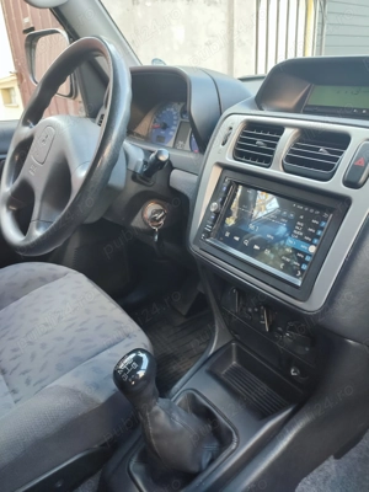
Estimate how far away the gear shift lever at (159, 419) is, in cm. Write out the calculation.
Edges: (117, 363), (203, 470)
True size: about 18.8 cm
Size in pixels = sqrt((203 - 117)^2 + (470 - 363)^2) = 137 px
Focal length: about 360 px
Distance from the camera = focal length * true size / size in pixels = 360 * 18.8 / 137 = 49.4 cm
